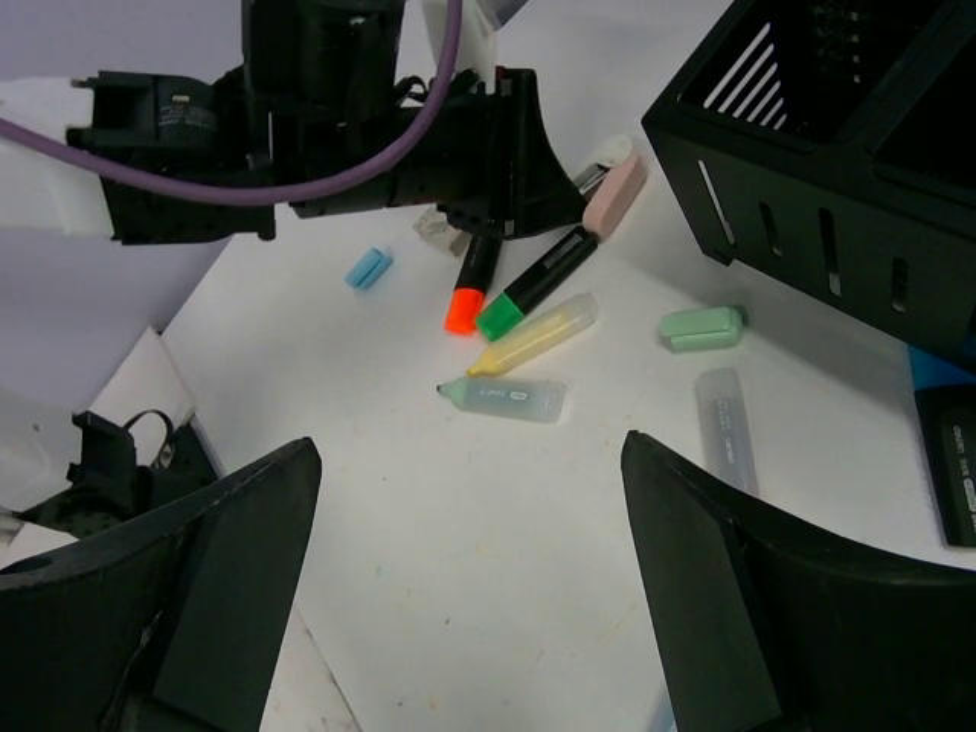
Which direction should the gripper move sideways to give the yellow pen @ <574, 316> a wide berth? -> Left.
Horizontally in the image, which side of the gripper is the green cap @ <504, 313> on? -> Right.
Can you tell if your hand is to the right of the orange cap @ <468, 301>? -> Yes.
